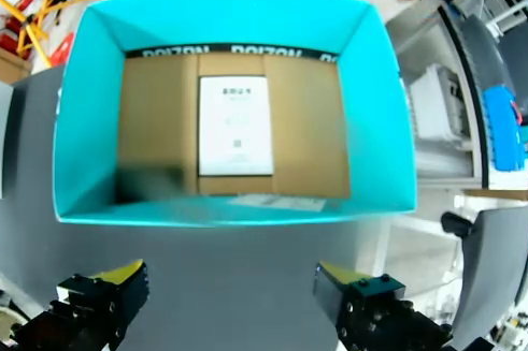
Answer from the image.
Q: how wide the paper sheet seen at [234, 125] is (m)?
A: Close to 0.111 m.
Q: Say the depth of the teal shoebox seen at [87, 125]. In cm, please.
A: 24.9 cm or so.
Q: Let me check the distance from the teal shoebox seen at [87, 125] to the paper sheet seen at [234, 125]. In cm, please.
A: It comes to 21.8 cm.
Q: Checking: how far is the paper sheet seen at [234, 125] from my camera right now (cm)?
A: The camera is 34.5 cm from the paper sheet seen at [234, 125].
